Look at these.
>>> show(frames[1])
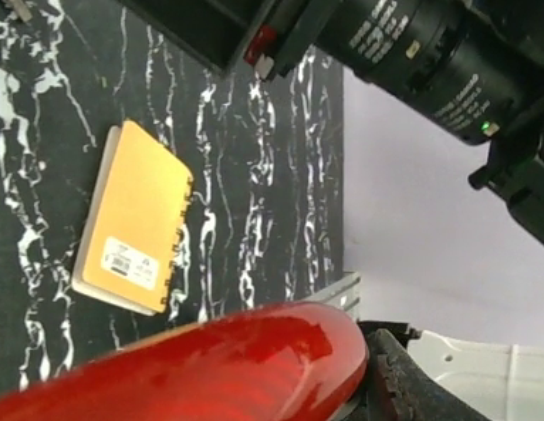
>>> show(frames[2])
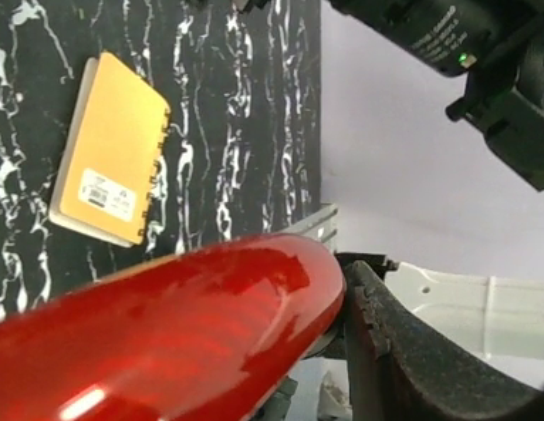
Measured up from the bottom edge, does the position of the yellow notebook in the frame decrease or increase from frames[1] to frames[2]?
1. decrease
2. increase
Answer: 2. increase
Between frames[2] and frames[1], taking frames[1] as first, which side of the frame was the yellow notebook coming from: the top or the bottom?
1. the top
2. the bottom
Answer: 2. the bottom
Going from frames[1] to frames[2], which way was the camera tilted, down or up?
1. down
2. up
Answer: 1. down
